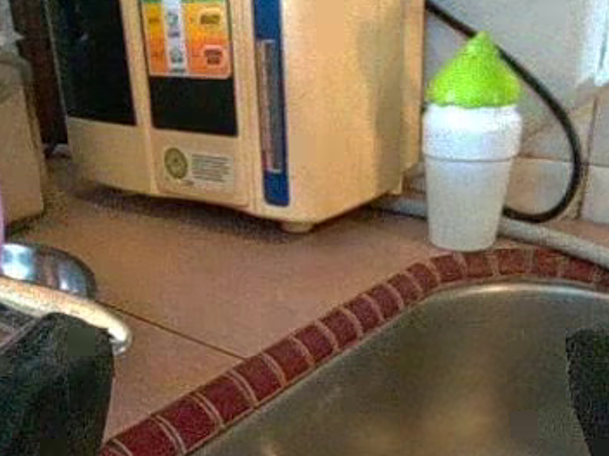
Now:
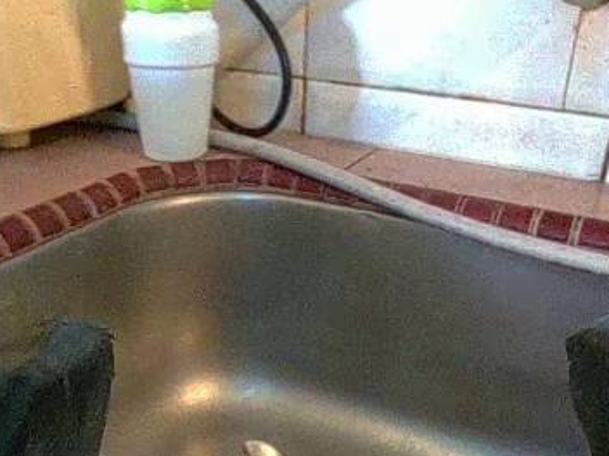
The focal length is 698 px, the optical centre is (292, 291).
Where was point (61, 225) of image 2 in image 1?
[376, 318]
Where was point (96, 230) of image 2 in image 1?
[401, 322]
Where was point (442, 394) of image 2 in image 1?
out of view
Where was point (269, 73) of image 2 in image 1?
[555, 159]
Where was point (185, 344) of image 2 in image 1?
[468, 437]
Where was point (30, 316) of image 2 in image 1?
[347, 410]
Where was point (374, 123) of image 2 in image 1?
out of view
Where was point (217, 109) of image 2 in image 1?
hidden
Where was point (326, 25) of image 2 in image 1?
out of view
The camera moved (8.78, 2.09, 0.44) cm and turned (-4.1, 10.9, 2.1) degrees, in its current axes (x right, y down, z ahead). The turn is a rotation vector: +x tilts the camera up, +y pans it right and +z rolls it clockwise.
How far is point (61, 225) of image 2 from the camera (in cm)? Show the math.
In image 1: (376, 318)
Lens distortion: small
With the camera's turn undone = (376, 318) rotated by (4.1, -10.9, -2.1) degrees = (243, 267)
Disparity in x = 243 - 61 = 182 px
Pixels from centre = 243 - 292 = -49 px
Depth = (focal length * move right - pixels from centre * move ahead) / disparity = (698 * 8.78 - (-49) * 0.44) / 182 = (6128.44 - (-21.56)) / 182 = 6150 / 182 = 33.8 cm
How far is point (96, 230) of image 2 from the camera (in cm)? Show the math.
In image 1: (401, 322)
Lens distortion: small
With the camera's turn undone = (401, 322) rotated by (4.1, -10.9, -2.1) degrees = (267, 270)
Disparity in x = 267 - 96 = 171 px
Pixels from centre = 267 - 292 = -25 px
Depth = (focal length * move right - pixels from centre * move ahead) / disparity = (698 * 8.78 - (-25) * 0.44) / 171 = (6128.44 - (-11)) / 171 = 6139.44 / 171 = 35.9 cm
